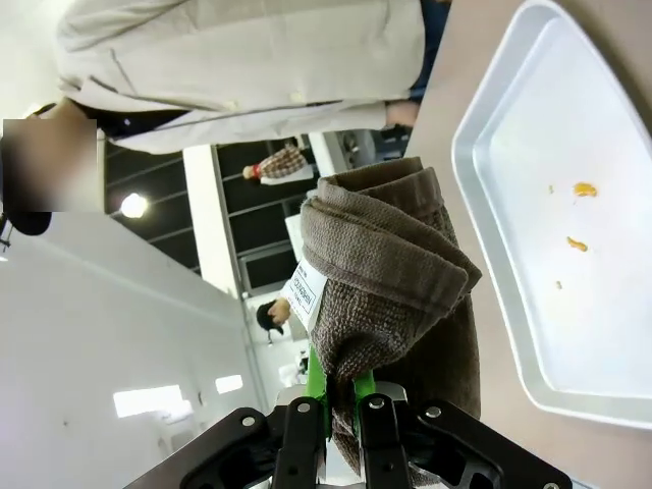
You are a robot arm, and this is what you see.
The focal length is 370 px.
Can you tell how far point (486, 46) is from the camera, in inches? 13.4 inches
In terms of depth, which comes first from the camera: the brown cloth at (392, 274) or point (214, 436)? point (214, 436)
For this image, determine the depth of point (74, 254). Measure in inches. 85.2 inches
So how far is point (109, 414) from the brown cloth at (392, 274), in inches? 100.0 inches
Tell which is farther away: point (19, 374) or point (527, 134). point (19, 374)
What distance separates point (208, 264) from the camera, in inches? 223.2 inches
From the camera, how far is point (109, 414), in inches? 76.8 inches
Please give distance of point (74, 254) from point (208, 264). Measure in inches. 138.3 inches
